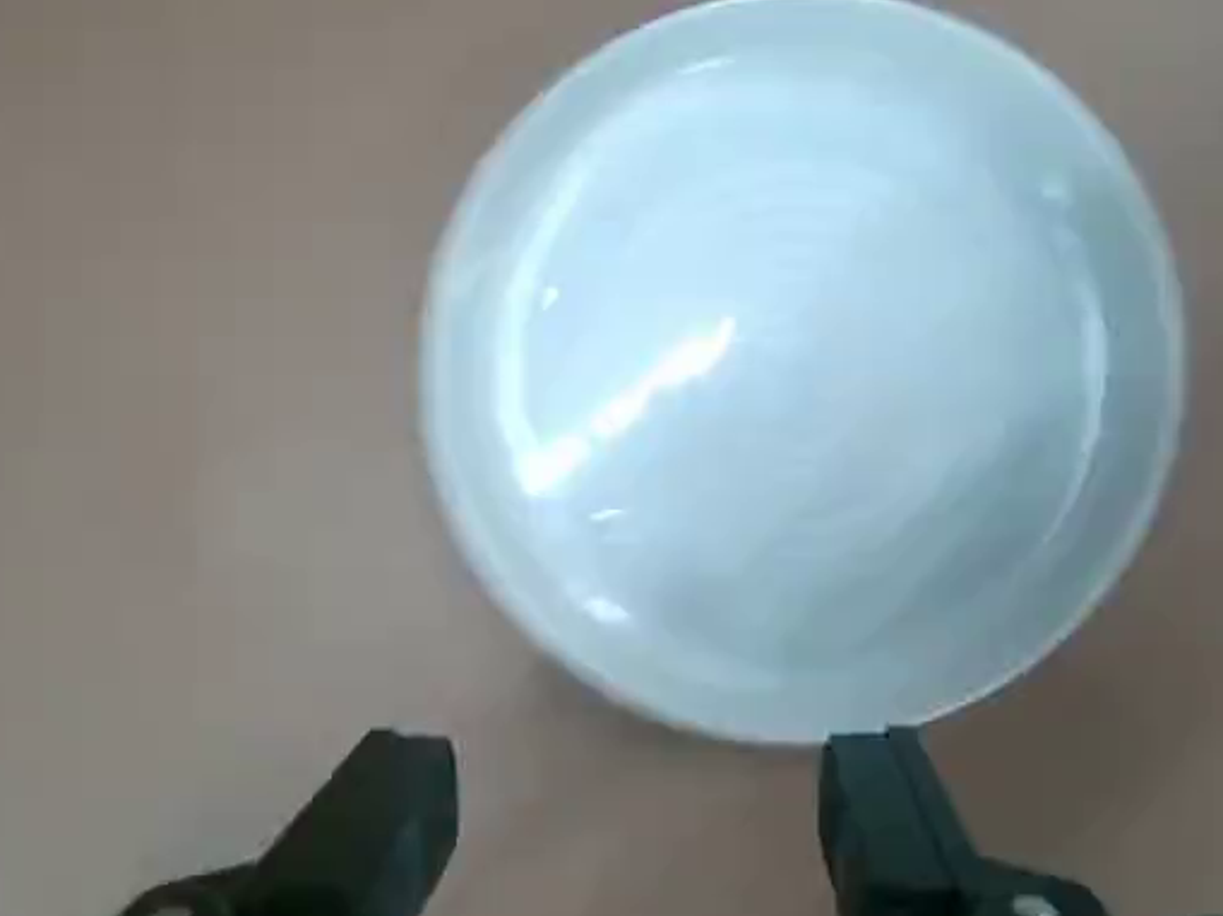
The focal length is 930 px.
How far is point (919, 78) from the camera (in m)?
0.24
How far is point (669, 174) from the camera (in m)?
0.25
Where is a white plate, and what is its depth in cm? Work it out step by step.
Location: (806, 357)
Edges: (421, 367), (1185, 367)
Apparent size = 1185 − 421 = 764 px
Real size ≈ 19.3 cm
Depth = focal length × real size / apparent size = 930 × 19.3 / 764 = 23.5 cm
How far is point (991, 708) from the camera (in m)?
0.25
